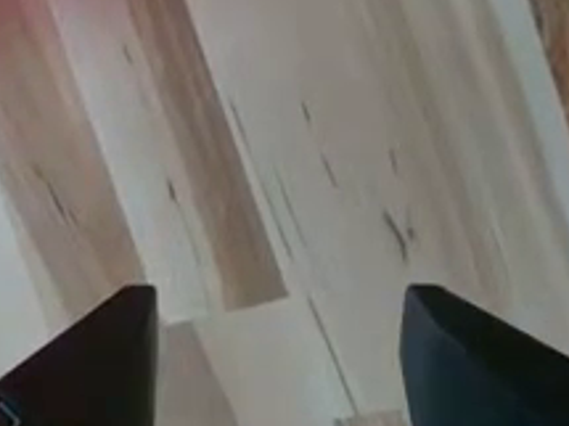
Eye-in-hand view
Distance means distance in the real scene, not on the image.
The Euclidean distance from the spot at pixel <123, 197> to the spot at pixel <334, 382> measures 9 centimetres.
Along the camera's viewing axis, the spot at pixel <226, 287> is 26 centimetres out.
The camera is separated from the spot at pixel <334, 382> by 26 centimetres.
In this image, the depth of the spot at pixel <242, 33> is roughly 24 centimetres.
